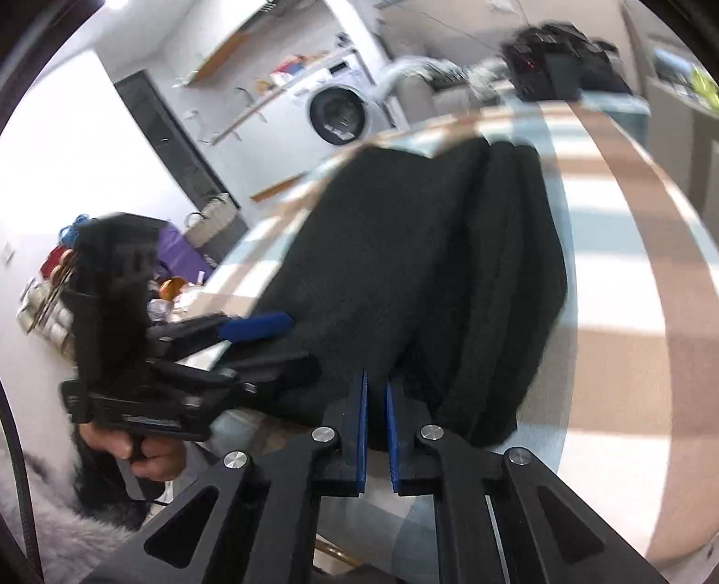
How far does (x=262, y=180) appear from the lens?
9.338 feet

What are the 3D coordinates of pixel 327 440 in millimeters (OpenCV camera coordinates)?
(-10, 44, 74)

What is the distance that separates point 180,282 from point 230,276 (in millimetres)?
783

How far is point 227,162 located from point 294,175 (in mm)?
909

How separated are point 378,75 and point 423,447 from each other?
7.059 ft

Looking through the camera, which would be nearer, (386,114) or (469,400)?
(469,400)

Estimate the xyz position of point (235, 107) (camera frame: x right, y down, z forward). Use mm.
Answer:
(-1427, -2120, 2447)

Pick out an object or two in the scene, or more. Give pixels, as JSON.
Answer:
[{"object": "garment", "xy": [406, 277]}]

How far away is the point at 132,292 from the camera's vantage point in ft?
0.40

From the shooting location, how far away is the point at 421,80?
4.434 feet

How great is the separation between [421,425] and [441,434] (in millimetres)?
10

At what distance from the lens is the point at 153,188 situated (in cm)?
158.6

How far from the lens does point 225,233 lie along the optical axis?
5.013ft

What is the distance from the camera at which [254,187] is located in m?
2.96

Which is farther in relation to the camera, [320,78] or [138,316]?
[320,78]

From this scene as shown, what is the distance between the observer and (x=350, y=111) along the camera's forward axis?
1.91 m

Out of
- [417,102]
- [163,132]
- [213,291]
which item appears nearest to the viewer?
[213,291]

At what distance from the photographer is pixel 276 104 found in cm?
202.1
